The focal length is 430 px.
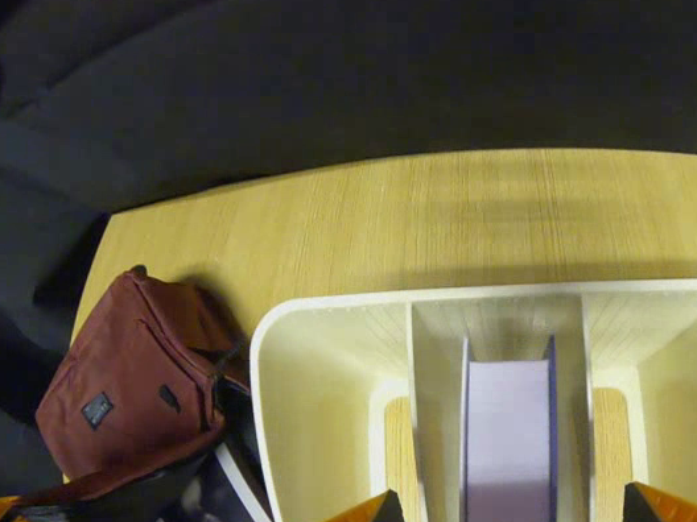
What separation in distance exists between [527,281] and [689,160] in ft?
0.883

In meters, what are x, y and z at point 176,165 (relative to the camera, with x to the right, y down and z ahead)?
(-0.218, -0.135, 0.478)

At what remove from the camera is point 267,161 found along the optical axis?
1.640 feet

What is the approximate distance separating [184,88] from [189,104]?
0.029m

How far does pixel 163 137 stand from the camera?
418mm

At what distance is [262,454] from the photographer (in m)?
0.213

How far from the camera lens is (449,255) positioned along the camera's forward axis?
0.408 meters

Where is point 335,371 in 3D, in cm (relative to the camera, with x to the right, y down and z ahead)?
(-1.2, 8.8, 29.7)

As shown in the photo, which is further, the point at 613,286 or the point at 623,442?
the point at 623,442

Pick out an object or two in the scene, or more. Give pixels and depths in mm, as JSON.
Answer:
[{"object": "book", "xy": [504, 463], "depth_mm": 96}, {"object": "white bookshelf", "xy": [314, 384], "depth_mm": 274}]

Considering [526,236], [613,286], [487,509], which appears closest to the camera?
[487,509]

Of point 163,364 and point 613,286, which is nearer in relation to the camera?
point 613,286

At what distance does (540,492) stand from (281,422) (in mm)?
174

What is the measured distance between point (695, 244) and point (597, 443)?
0.249 meters

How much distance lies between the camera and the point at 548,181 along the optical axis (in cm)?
40.6

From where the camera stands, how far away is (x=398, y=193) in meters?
0.468

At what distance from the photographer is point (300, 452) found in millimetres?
241

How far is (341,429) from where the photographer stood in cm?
30.3
